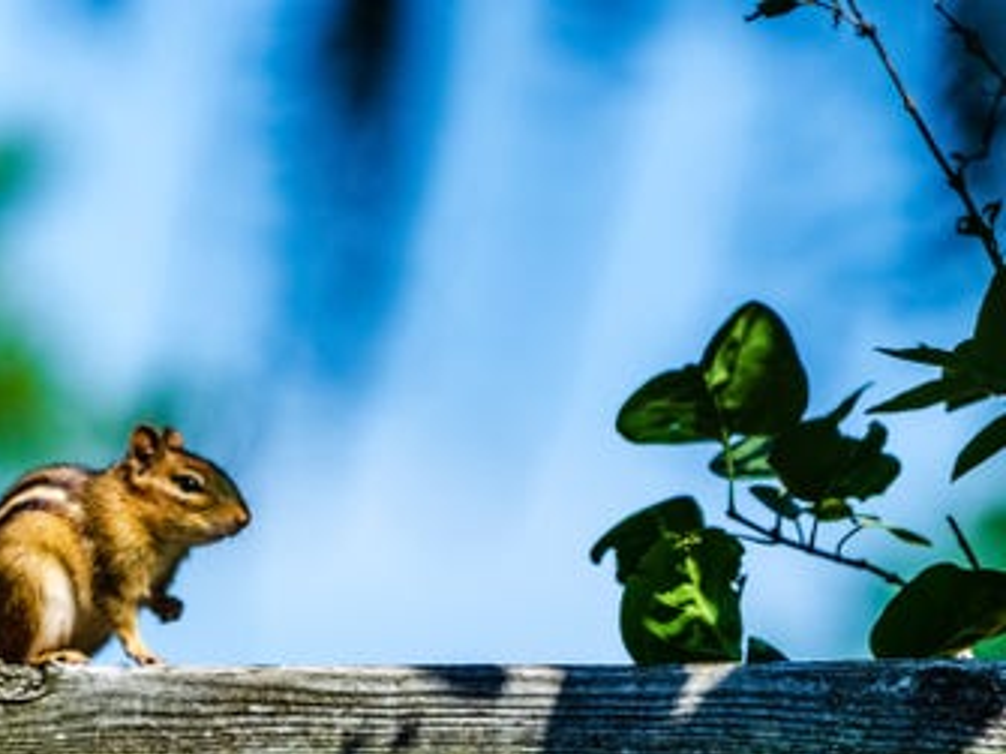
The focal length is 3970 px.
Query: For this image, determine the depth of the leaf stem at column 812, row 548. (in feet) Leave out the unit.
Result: 4.1
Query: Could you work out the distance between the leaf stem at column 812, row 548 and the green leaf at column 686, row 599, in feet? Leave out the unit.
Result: 0.2
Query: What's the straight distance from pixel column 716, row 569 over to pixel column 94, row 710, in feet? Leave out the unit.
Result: 0.7
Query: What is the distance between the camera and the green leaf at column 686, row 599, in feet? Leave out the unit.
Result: 4.0
